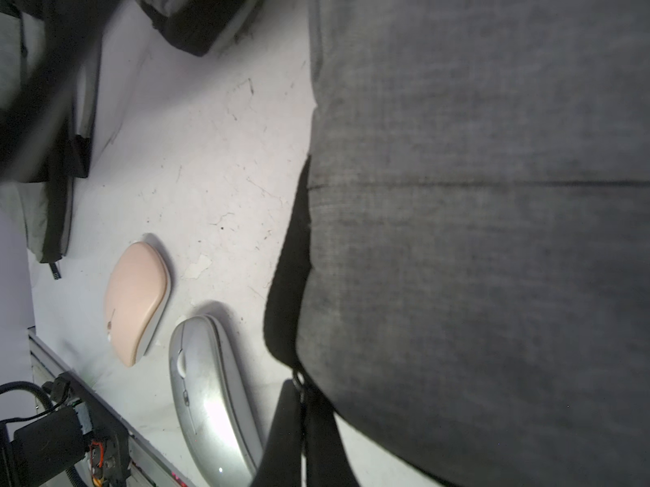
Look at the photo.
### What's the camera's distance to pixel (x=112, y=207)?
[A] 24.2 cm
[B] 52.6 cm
A

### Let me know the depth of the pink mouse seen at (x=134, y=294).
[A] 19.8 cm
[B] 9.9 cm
A

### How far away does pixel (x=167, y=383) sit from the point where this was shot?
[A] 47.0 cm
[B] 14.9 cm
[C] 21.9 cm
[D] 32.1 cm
C

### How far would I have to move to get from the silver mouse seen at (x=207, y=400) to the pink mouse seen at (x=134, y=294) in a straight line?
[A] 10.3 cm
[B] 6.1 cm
A

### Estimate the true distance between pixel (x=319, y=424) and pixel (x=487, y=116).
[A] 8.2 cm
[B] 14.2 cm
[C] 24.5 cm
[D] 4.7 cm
A

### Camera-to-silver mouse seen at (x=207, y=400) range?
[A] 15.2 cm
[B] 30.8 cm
A

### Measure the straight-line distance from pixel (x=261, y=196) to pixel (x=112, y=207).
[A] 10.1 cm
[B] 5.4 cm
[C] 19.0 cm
C

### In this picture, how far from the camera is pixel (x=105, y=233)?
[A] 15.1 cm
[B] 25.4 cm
B

